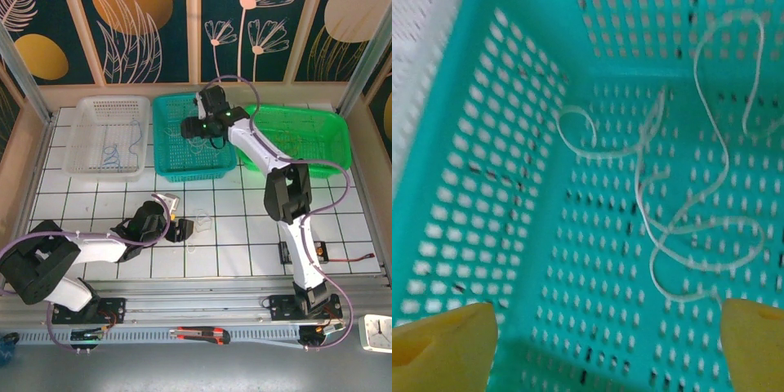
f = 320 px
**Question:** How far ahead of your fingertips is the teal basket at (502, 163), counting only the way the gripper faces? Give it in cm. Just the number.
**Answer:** 13.5

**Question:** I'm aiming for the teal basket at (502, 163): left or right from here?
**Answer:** left

